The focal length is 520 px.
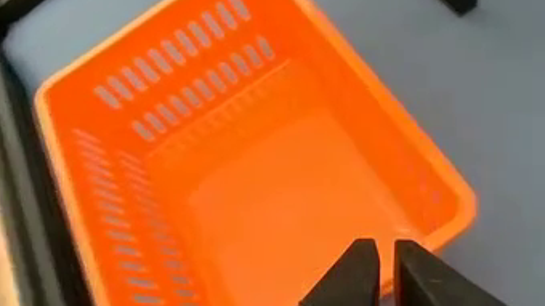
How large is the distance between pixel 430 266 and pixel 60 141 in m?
0.166

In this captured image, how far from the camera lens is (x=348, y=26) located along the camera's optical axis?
0.258 m

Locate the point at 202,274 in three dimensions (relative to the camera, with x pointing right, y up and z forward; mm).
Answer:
(-29, -51, 220)

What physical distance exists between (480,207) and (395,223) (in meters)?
0.033

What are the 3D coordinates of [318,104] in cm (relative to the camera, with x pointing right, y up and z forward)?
(2.1, 2.2, 23.7)

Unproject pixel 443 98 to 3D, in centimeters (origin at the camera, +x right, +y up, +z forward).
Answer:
(7.3, 2.3, 21.7)

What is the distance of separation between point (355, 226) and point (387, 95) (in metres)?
0.065

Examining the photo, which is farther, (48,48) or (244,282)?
(48,48)

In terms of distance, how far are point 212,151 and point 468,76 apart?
0.121 m

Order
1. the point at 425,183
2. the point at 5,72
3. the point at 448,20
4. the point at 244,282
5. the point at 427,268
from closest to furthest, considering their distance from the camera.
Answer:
1. the point at 427,268
2. the point at 425,183
3. the point at 244,282
4. the point at 448,20
5. the point at 5,72

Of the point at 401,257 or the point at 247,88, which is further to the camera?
the point at 247,88

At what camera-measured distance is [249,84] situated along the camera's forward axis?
0.257 metres

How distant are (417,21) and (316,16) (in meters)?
0.078

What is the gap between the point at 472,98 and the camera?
0.212m

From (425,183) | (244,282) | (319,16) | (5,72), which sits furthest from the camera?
(5,72)

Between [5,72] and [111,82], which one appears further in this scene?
[5,72]

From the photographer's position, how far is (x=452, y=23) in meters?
0.234

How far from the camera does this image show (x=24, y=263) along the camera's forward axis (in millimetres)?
244

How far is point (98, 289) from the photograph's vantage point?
0.560ft

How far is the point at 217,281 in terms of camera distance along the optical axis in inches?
8.54

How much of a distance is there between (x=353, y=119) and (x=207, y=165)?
75 millimetres

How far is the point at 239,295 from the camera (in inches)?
8.26

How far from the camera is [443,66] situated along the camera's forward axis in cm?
22.5
